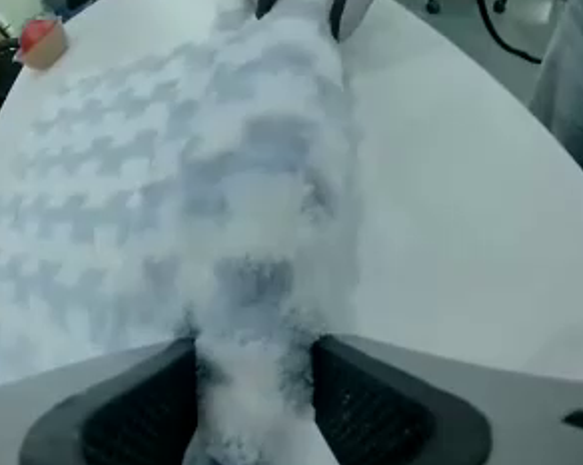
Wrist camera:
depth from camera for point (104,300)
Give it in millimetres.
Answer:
152 millimetres
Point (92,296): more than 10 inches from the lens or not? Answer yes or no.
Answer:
no
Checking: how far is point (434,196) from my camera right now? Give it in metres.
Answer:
0.145 metres
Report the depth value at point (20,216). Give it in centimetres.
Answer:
20.6 centimetres
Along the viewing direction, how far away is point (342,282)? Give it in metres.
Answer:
0.131 metres
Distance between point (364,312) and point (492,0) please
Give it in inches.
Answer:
76.2 inches
